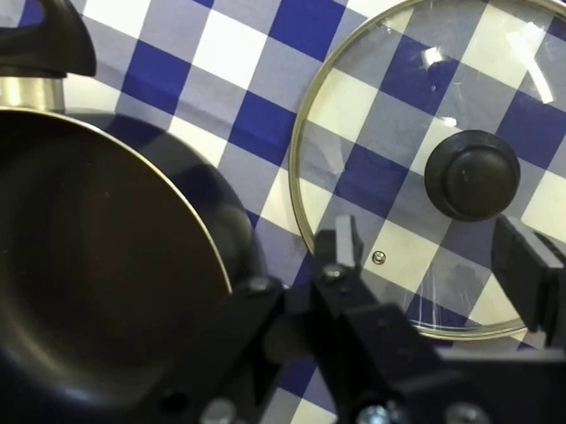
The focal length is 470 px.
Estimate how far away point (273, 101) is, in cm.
33.9
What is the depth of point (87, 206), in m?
0.366
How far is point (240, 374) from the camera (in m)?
0.093
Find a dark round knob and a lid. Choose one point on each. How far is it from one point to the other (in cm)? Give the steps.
Dark round knob: at (473, 166), depth: about 28.4 cm
Lid: at (475, 116), depth: about 32.9 cm
Difference across the image: about 4.0 cm
Depth difference = 32.9 - 28.4 = 4.5 cm
Total distance = sqrt(difference across the image^2 + depth difference^2) = sqrt(4.0^2 + 4.5^2) = 6.0 cm
